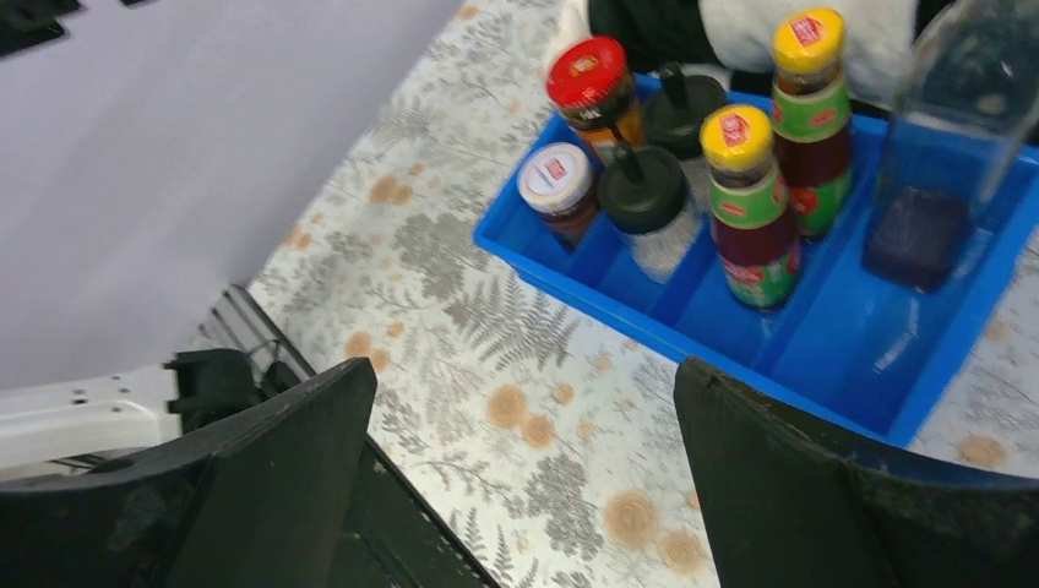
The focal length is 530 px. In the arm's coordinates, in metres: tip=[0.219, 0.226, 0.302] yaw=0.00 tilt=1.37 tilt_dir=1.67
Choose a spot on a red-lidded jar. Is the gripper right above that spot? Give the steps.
Red-lidded jar: pixel (589, 86)
Going straight down, the gripper lands at: (712, 488)
Error right in the picture ≈ -0.020 m
Error up in the picture ≈ 0.273 m
Picture right, in the arm's axes = (cos(yaw), sin(yaw)) = (cos(0.00), sin(0.00)) = (1.000, 0.000)
Picture up, in the arm's axes = (-sin(yaw), cos(yaw)) = (0.000, 1.000)
Move = error right * picture right + error up * picture up = -0.020 * (1.000, 0.000) + 0.273 * (0.000, 1.000) = (-0.020, 0.273) m
New position = tip + move = (0.219, 0.226) + (-0.020, 0.273) = (0.199, 0.499) m
Length of the move = sqrt((-0.020)^2 + 0.273^2) = 0.274 m
Lined up (within 0.02 m)? 0.274 >= 0.02, so no
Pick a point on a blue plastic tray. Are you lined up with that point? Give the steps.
Blue plastic tray: pixel (857, 354)
Going straight down, the gripper lands at: (712, 488)
Error right in the picture ≈ 0.112 m
Error up in the picture ≈ 0.081 m
Picture right, in the arm's axes = (cos(yaw), sin(yaw)) = (cos(0.00), sin(0.00)) = (1.000, 0.000)
Picture up, in the arm's axes = (-sin(yaw), cos(yaw)) = (0.000, 1.000)
Move = error right * picture right + error up * picture up = 0.112 * (1.000, 0.000) + 0.081 * (0.000, 1.000) = (0.112, 0.081) m
New position = tip + move = (0.219, 0.226) + (0.112, 0.081) = (0.331, 0.307) m
Length of the move = sqrt(0.112^2 + 0.081^2) = 0.138 m
Lined up (within 0.02 m)? 0.138 >= 0.02, so no
